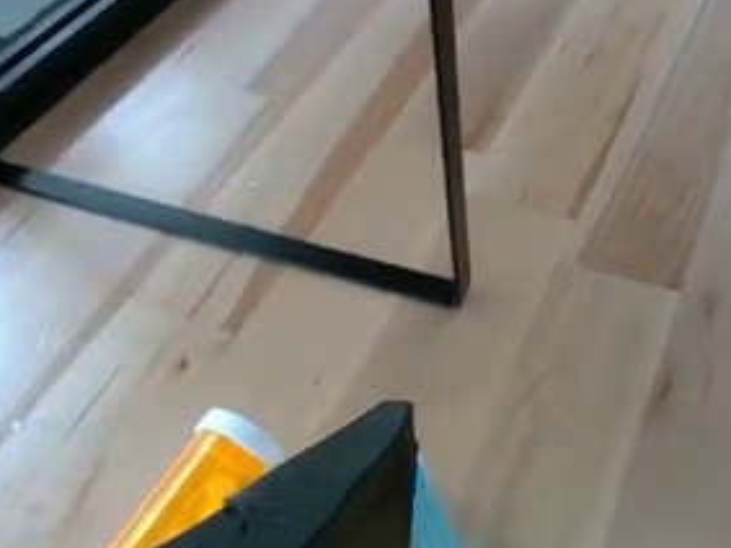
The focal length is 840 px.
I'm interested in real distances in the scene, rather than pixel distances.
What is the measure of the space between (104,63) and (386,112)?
0.131 metres

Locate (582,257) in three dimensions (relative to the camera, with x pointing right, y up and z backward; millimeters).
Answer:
(76, 6, -285)

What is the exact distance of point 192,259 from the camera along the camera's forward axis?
0.310 meters

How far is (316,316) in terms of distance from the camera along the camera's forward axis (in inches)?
11.22

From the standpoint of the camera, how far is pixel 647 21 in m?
0.377

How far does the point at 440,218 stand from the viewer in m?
0.307

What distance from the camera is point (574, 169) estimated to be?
1.035 feet

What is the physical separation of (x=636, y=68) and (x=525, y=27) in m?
0.059

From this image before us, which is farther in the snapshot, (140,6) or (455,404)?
(140,6)

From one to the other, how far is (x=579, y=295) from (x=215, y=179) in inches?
5.81

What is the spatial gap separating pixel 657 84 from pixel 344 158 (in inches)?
5.38

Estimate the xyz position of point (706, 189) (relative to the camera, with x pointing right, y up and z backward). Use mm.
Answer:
(128, 32, -299)

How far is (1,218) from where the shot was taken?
337mm

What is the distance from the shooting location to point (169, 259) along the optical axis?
1.024 feet

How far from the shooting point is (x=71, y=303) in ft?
0.996

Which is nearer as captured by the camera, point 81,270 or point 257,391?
point 257,391
